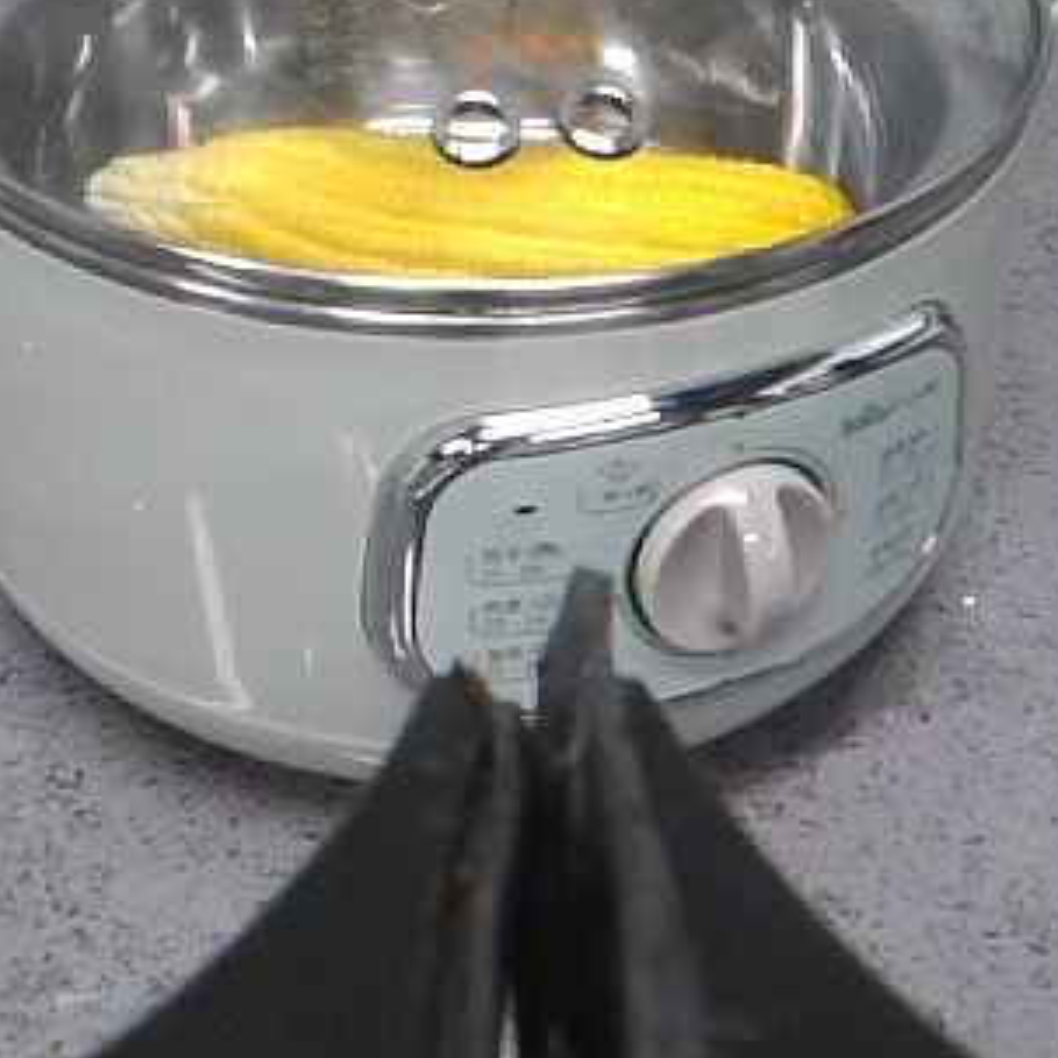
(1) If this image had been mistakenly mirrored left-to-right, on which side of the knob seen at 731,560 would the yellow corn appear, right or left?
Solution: right
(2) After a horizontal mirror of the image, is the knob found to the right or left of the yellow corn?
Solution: left
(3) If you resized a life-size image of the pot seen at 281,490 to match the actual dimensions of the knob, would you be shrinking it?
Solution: yes
